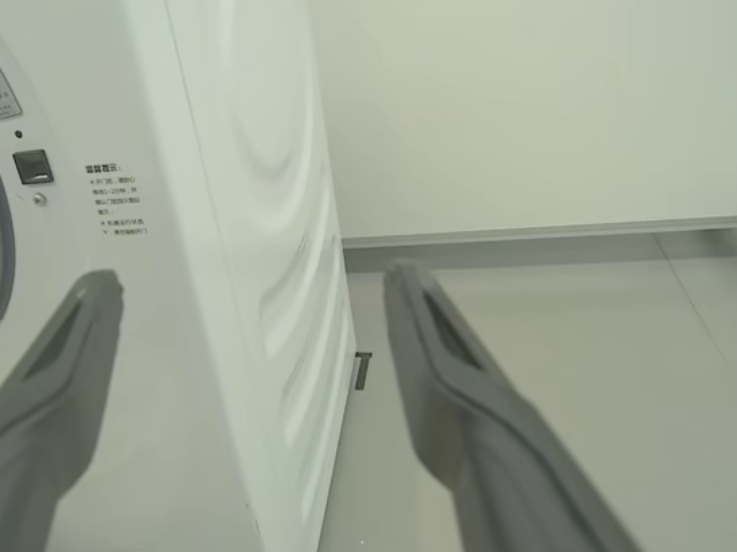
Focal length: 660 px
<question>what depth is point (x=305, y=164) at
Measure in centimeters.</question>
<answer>66.1 cm.</answer>
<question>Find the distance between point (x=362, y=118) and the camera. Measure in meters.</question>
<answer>0.981 m.</answer>
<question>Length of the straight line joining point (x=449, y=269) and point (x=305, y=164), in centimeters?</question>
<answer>52.0 cm.</answer>
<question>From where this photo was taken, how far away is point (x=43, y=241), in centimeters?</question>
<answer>41.1 cm.</answer>
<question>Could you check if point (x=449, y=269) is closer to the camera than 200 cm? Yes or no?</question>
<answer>Yes.</answer>
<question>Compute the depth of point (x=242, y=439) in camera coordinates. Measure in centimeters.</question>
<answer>47.0 cm.</answer>
